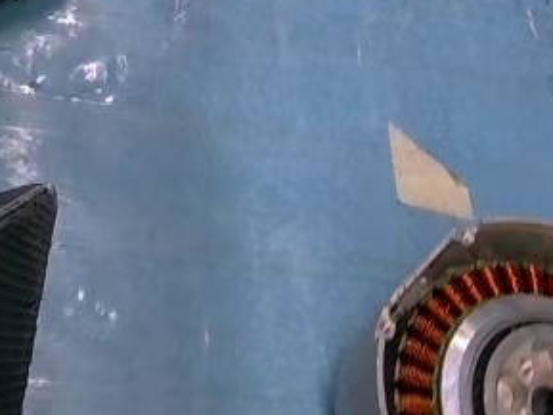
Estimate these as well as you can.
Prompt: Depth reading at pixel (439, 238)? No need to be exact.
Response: Along the camera's viewing axis, pixel (439, 238) is 219 mm out.

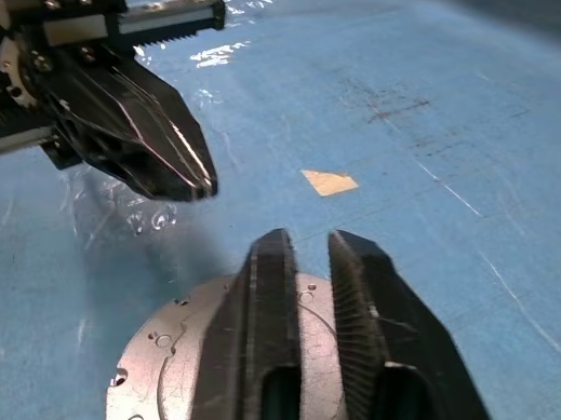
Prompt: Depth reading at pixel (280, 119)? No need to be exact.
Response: Along the camera's viewing axis, pixel (280, 119) is 318 mm out.

